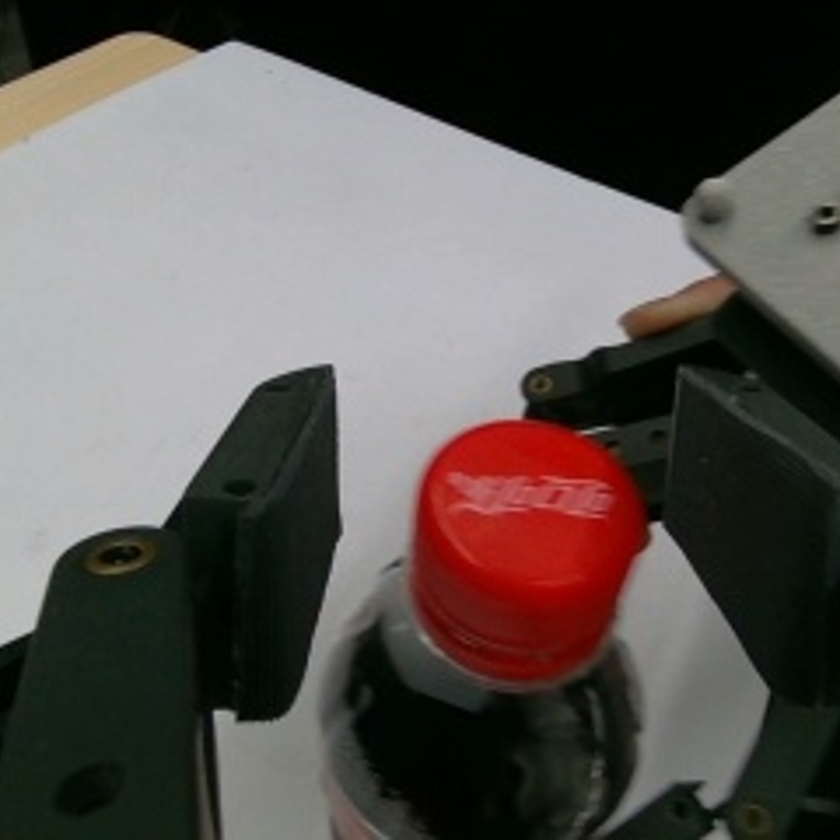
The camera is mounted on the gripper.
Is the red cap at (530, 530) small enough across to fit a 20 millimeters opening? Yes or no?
No
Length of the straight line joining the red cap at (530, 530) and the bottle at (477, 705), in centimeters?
3.5 centimeters
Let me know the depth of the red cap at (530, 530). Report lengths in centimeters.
10.8 centimeters
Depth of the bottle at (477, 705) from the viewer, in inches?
4.9 inches
